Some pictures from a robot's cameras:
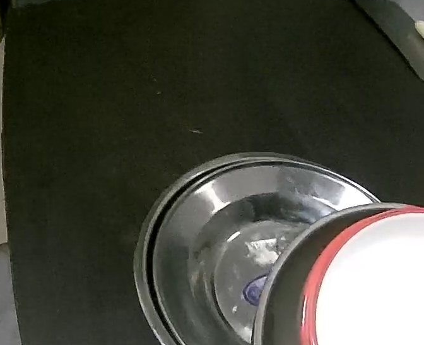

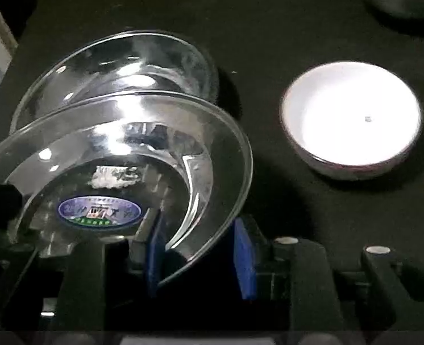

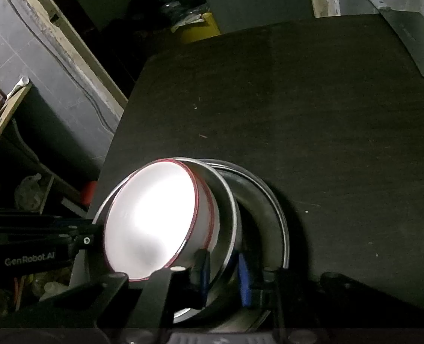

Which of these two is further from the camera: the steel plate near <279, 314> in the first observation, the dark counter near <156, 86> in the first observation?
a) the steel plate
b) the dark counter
b

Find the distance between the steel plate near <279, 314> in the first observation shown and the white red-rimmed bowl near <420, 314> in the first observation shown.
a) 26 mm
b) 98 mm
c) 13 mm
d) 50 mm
d

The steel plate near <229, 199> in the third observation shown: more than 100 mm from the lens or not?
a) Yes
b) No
a

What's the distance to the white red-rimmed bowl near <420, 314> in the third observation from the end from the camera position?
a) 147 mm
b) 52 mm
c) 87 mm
a

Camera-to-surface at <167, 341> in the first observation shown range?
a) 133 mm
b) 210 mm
b

